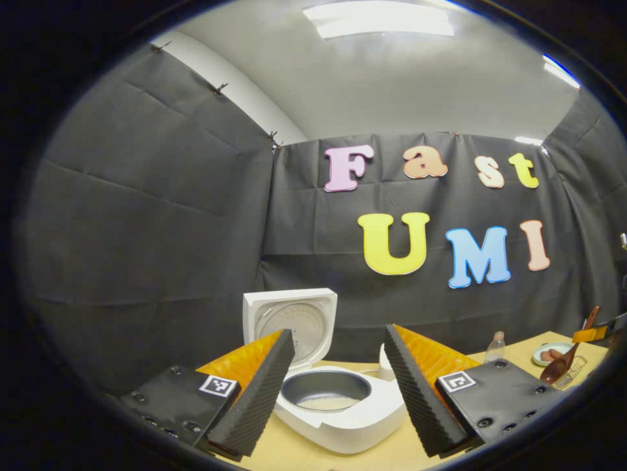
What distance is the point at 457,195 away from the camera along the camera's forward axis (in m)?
0.86

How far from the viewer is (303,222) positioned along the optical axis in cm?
106.7

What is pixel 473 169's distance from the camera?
864 mm

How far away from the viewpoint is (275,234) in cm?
109.4

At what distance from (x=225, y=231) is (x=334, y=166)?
709mm

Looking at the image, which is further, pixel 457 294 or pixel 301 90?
pixel 301 90

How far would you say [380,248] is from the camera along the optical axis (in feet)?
2.95

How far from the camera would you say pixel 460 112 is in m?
1.75

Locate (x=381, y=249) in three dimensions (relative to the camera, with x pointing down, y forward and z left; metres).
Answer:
(0.072, 0.898, -0.303)

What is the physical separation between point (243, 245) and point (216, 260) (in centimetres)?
19.3

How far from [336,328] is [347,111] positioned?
3035 mm

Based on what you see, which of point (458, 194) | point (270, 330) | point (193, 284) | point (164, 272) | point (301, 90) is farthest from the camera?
point (301, 90)

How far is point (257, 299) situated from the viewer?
14.71 inches

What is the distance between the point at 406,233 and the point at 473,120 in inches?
101.99

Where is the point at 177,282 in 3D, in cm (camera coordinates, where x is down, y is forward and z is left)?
(19.1, 62.6, 50.0)

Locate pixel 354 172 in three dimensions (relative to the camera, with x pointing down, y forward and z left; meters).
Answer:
(-0.392, 1.071, -0.220)

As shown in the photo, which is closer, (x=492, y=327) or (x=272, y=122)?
(x=492, y=327)

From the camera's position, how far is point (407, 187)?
95.6 centimetres

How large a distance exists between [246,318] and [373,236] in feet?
2.34

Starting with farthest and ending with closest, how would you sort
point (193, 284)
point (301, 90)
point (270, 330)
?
1. point (301, 90)
2. point (193, 284)
3. point (270, 330)

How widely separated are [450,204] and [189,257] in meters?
1.20

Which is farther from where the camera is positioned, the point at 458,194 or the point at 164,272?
the point at 458,194

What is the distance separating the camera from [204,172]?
77.1cm
